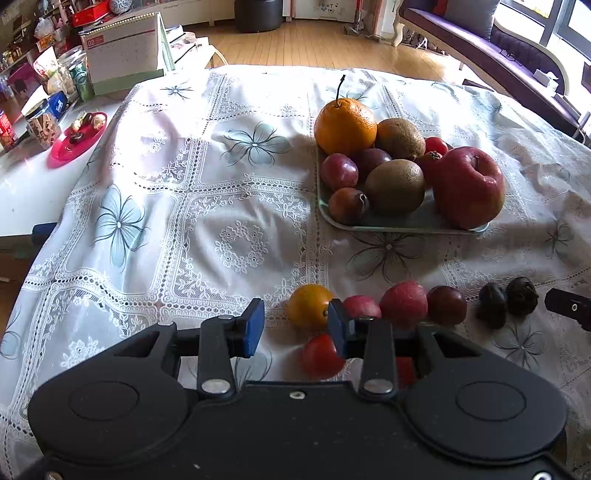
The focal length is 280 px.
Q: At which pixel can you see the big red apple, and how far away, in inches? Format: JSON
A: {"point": [467, 187], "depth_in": 8}
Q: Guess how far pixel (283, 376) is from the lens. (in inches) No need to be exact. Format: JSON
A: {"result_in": 8}
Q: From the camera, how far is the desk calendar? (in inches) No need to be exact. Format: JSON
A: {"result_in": 19}
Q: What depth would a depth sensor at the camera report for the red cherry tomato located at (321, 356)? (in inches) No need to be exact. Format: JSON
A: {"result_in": 7}
